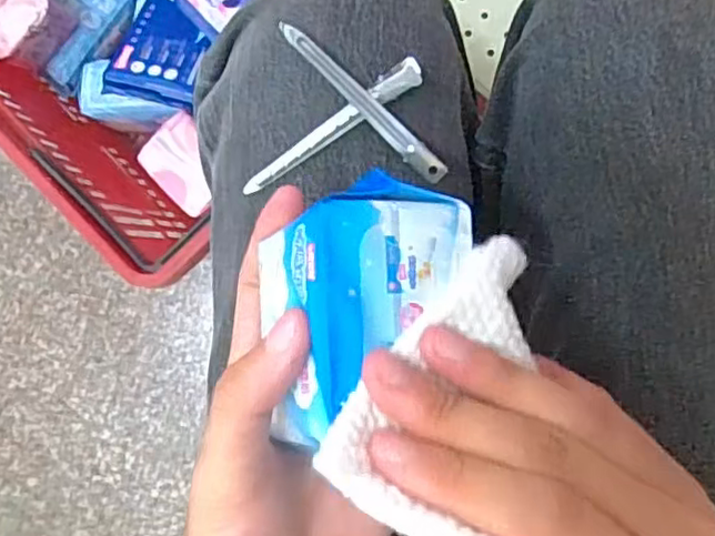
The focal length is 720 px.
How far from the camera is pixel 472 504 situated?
0.173 meters

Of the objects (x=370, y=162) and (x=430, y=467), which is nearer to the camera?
(x=430, y=467)

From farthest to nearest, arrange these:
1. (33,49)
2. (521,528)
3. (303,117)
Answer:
(33,49), (303,117), (521,528)

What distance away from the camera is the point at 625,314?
0.320m

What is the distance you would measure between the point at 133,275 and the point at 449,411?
45.1cm

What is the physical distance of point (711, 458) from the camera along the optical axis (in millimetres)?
326

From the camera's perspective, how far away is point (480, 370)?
0.626 ft

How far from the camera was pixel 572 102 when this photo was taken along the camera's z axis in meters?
0.306

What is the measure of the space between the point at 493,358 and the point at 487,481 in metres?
0.033

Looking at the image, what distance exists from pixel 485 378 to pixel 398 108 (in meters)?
0.140

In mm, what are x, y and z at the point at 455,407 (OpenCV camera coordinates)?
(25, 36, 185)

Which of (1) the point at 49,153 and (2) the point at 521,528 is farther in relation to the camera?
(1) the point at 49,153

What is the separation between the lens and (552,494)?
170 millimetres

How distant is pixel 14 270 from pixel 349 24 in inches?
24.76

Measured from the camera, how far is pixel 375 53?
29.1 cm

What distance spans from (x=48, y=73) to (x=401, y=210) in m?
0.632

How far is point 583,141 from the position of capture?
30.7 centimetres

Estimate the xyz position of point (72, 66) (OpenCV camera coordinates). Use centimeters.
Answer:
(-28.9, -20.5, 72.6)

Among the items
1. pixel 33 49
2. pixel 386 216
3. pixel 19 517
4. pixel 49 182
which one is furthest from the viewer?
pixel 19 517

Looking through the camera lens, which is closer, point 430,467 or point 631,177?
point 430,467

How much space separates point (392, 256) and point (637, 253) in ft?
0.509

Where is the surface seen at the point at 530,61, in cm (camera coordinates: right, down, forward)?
(7.8, -9.3, 32.5)

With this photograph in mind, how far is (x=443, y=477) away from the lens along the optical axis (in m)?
0.177
